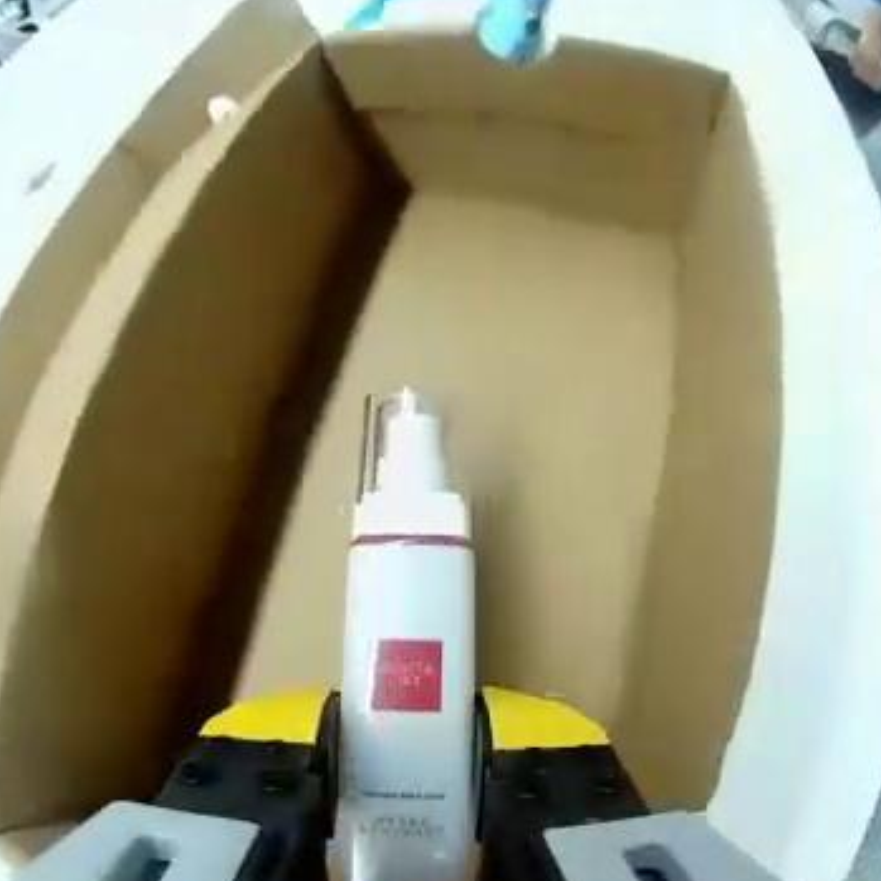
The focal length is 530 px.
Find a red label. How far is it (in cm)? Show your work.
Pixel: (407, 647)
Endpoints: (374, 675), (443, 675)
Apparent size = 443 − 374 = 69 px
True size ≈ 1.3 cm
Depth = focal length × true size / apparent size = 530 × 1.3 / 69 = 10.0 cm
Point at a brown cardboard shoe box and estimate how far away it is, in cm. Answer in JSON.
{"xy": [145, 382], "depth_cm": 13.4}
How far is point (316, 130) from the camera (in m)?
0.174
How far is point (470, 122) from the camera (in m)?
0.182
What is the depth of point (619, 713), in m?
0.145
